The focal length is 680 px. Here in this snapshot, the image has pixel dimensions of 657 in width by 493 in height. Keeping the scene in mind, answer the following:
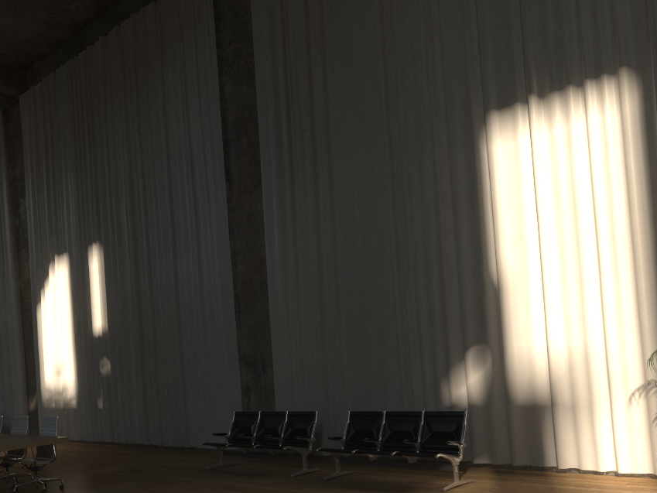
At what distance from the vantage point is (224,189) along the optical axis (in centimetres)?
1216

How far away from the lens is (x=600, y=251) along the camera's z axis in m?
7.59

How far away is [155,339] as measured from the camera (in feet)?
43.7

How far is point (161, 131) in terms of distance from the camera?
532 inches

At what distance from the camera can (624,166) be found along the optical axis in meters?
7.58

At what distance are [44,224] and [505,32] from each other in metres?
12.2

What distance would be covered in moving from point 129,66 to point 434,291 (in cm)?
869

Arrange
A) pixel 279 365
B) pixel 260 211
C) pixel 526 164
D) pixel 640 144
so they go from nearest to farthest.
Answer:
pixel 640 144 < pixel 526 164 < pixel 279 365 < pixel 260 211

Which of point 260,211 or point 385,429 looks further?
point 260,211

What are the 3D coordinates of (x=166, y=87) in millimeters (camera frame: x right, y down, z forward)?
(-3059, -2957, 13428)

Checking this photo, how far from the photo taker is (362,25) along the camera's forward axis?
10231 millimetres

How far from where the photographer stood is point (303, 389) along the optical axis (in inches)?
412

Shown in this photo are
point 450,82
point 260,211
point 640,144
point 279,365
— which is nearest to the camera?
point 640,144

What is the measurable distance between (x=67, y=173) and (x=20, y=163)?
9.53 feet

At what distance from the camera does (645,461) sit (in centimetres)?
706

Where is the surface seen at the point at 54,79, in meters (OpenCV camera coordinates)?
(-6.39, -3.84, 16.59)

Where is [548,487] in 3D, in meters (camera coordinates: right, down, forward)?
(2.35, 2.57, 6.99)

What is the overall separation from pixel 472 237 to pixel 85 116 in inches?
403

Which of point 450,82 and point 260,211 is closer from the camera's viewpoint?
point 450,82

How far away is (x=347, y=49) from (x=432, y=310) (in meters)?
4.08

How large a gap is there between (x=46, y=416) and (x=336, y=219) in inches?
199

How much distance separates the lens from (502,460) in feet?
26.7

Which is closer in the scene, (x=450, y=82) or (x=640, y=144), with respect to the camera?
(x=640, y=144)
